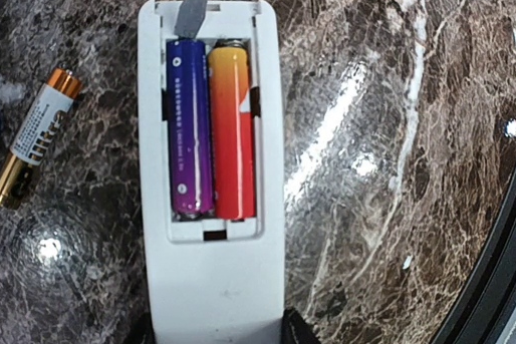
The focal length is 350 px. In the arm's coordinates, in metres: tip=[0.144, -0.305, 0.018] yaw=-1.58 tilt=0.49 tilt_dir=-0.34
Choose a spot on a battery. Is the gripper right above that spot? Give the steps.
Battery: pixel (235, 204)
Going straight down, the gripper lands at: (220, 327)
Gap right in the picture ~ 0.002 m
Gap up in the picture ~ 0.039 m
Picture right, in the arm's axes = (cos(yaw), sin(yaw)) = (cos(-1.58), sin(-1.58)) = (-0.009, -1.000)
Picture up, in the arm's axes = (-sin(yaw), cos(yaw)) = (1.000, -0.009)
Move = gap right * picture right + gap up * picture up = 0.002 * (-0.009, -1.000) + 0.039 * (1.000, -0.009) = (0.039, -0.002) m
New position = tip + move = (0.144, -0.305) + (0.039, -0.002) = (0.183, -0.307) m
Distance to move = sqrt(0.039**2 + (-0.002)**2) = 0.039 m
Lined up (within 0.02 m)? 0.039 >= 0.02, so no
